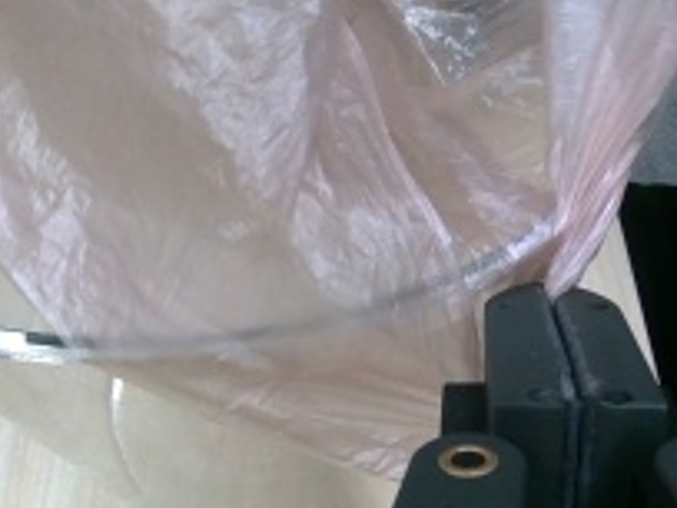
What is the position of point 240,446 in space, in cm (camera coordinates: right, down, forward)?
(-3.2, 6.5, 25.0)

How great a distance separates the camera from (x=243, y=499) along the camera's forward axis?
0.784 ft

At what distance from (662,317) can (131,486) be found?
28.6cm

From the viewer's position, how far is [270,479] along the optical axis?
0.242m

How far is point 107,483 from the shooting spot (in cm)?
24.7

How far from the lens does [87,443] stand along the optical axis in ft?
0.842

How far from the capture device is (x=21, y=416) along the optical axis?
0.869 ft

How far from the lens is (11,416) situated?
0.870ft

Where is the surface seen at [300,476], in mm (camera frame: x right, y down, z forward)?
(-12, 74, 241)

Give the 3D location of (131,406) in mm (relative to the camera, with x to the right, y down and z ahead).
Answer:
(-69, 53, 263)

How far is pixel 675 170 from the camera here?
118.1 centimetres

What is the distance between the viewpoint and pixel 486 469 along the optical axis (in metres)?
0.069

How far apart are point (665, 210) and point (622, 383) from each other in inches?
14.81

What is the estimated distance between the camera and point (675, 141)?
1221mm
